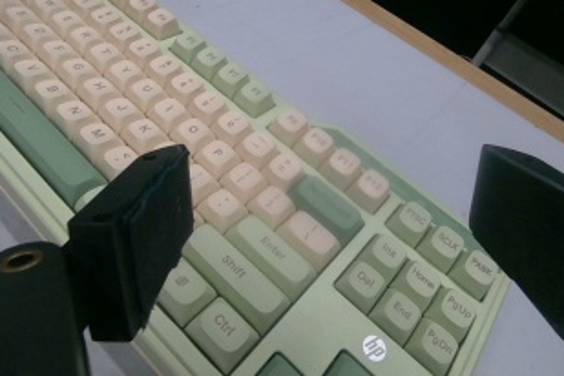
<question>Which way does the darker green space bar travel if it's shoved outward, away from the photo's middle, right or left?</question>
<answer>left</answer>
<question>Working right-to-left across the frame, which of the Ctrl key near x=219, y=331 and the darker green space bar gets handled last, the Ctrl key near x=219, y=331 or the darker green space bar?</question>
<answer>the darker green space bar</answer>
